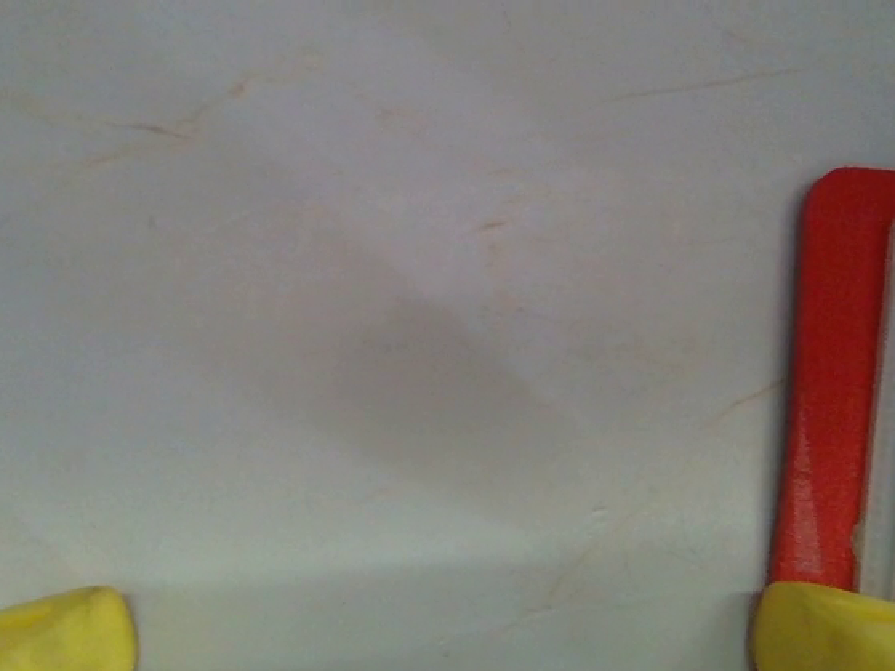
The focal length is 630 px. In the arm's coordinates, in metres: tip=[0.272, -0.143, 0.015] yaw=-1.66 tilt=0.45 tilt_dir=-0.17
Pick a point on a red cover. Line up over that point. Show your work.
Red cover: at (854, 207)
Going straight down, the gripper lands at: (440, 615)
Error right in the picture: about 0.062 m
Error up in the picture: about 0.060 m
Picture right, in the arm's axes = (cos(yaw), sin(yaw)) = (cos(-1.66), sin(-1.66)) = (-0.089, -0.996)
Picture up, in the arm's axes = (-sin(yaw), cos(yaw)) = (0.996, -0.089)
Move = error right * picture right + error up * picture up = 0.062 * (-0.089, -0.996) + 0.060 * (0.996, -0.089) = (0.054, -0.067) m
Goal = tip + move = (0.272, -0.143) + (0.054, -0.067) = (0.326, -0.210) m
Distance to move = sqrt(0.054^2 + (-0.067)^2) = 0.086 m
Lined up already (within 0.02 m)? 0.086 >= 0.02, so no
